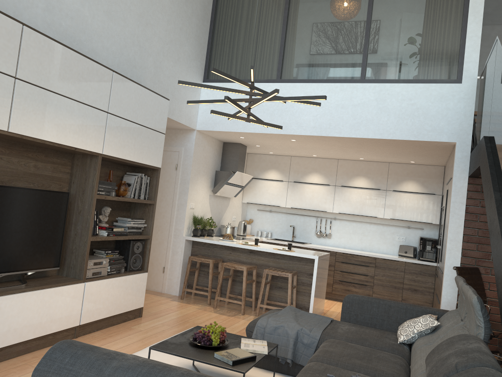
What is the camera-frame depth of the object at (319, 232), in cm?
792.2
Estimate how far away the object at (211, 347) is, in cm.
316.2
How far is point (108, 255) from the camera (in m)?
4.508
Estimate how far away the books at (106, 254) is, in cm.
452.0
